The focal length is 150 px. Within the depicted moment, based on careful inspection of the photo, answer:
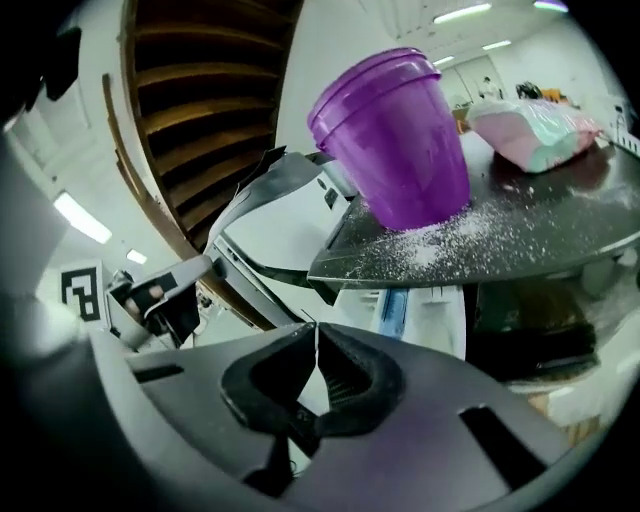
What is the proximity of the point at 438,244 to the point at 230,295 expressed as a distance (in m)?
1.493

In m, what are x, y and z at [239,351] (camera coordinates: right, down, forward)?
(-0.040, 0.050, 0.062)

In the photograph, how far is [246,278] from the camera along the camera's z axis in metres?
0.579

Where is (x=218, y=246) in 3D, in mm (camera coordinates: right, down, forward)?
(-387, -14, 517)

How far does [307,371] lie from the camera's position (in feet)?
0.306

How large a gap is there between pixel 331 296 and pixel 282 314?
21.00 inches

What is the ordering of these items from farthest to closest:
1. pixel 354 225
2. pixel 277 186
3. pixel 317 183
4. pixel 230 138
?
pixel 230 138 → pixel 317 183 → pixel 277 186 → pixel 354 225

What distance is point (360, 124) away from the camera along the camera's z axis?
0.341ft

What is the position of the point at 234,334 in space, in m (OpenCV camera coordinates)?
(-1.237, 1.232, 1.863)

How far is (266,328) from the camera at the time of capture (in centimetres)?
139.9

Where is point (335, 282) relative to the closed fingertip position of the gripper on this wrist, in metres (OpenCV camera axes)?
(0.027, -0.013, 0.077)

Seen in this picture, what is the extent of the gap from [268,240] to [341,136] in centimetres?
37.6

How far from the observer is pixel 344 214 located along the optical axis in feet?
1.095

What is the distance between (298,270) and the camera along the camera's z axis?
48.5 centimetres

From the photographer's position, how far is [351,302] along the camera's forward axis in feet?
0.706

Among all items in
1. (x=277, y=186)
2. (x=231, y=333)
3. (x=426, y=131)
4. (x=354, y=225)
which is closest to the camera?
(x=426, y=131)

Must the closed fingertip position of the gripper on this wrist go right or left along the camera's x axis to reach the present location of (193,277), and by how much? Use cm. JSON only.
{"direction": "left", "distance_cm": 14.2}

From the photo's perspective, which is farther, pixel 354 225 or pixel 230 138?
pixel 230 138

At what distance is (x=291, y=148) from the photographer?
1.396 m

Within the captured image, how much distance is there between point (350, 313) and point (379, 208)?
0.153 m

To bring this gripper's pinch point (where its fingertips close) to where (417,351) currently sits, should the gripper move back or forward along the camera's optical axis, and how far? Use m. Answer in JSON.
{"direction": "back", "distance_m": 0.047}

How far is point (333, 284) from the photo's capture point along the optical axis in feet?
0.655

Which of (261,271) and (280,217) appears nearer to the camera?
(280,217)

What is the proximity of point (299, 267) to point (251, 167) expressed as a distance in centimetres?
148.2

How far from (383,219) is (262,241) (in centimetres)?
37.0

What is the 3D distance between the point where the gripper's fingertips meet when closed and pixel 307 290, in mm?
418

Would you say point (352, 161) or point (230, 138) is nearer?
point (352, 161)
